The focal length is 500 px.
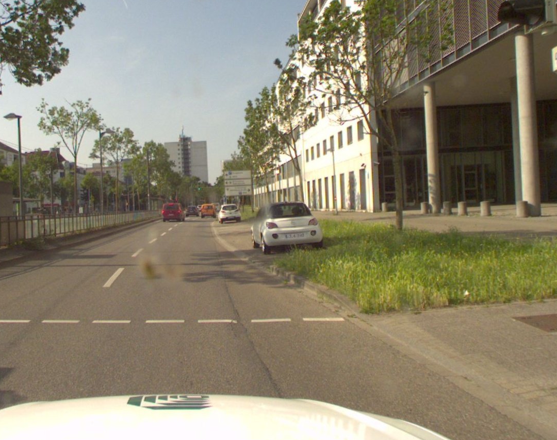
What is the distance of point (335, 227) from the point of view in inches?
760

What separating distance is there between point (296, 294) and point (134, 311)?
8.80 ft

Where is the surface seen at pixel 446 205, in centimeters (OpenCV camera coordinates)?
(795, -77, 2775)

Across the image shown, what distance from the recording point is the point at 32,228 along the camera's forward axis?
54.4ft

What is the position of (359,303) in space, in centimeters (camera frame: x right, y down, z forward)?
(99, 110, 718)

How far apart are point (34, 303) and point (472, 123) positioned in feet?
118

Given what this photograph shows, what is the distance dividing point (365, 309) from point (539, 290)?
2.11m

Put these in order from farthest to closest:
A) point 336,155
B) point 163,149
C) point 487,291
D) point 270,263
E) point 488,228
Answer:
point 163,149 → point 336,155 → point 488,228 → point 270,263 → point 487,291

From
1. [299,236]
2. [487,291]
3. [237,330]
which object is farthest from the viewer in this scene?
[299,236]

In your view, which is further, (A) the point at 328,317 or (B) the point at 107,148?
(B) the point at 107,148

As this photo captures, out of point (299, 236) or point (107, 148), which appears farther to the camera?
point (107, 148)

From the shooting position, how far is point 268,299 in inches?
314

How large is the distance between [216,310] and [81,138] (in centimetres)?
2117

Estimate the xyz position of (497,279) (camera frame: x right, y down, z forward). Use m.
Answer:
(2.88, 0.81, 7.89)

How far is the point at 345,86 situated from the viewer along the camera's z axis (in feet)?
43.4

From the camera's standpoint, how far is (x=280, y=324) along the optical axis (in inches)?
260

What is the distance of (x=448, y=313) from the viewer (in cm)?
694

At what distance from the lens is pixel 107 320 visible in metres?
6.51

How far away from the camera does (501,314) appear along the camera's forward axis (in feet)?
22.3

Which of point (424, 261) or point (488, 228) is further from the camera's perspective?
point (488, 228)

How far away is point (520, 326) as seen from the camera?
626 cm

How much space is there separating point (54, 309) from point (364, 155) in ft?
107

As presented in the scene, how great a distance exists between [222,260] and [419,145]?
89.1 feet
